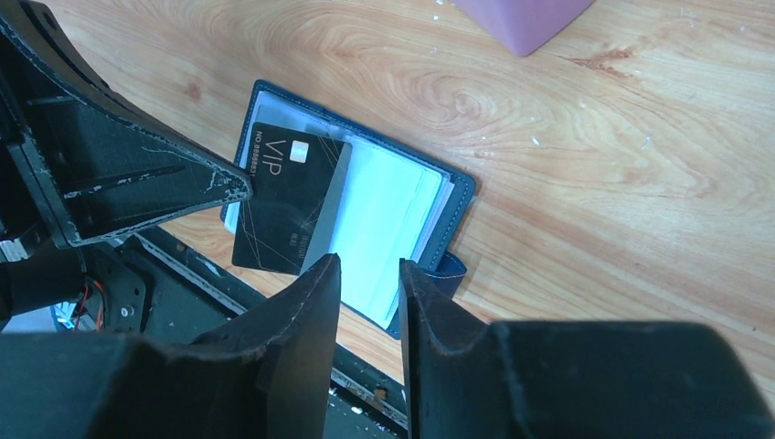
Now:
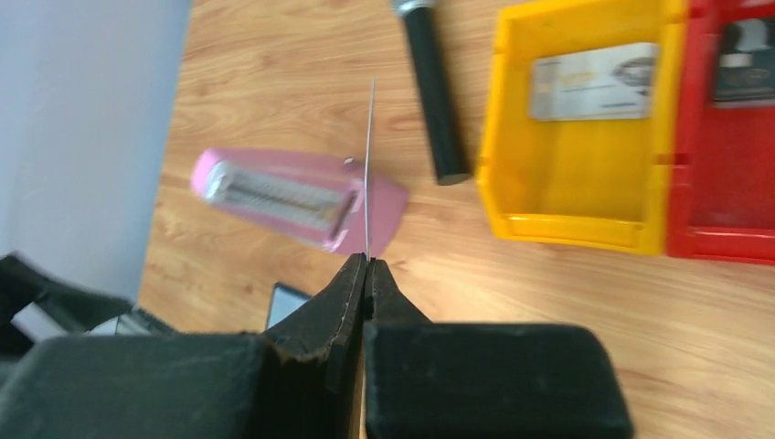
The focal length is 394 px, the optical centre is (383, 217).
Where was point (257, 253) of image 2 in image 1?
[211, 15]
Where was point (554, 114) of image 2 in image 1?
out of view
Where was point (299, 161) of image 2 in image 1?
out of view
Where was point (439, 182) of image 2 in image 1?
out of view
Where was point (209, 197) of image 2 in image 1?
out of view
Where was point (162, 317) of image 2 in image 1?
hidden
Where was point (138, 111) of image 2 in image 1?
out of view
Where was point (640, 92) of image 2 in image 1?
out of view
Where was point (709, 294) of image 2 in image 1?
out of view
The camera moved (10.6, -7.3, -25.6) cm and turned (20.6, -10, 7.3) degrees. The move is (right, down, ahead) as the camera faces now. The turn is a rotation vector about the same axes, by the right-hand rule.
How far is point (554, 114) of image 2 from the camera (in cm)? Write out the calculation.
Same point in image 1: out of view, so can't triangulate
Depth by eye ≈ 33.4 cm
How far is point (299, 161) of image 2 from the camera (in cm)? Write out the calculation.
Same point in image 1: out of view, so can't triangulate
Depth by eye ≈ 37.0 cm
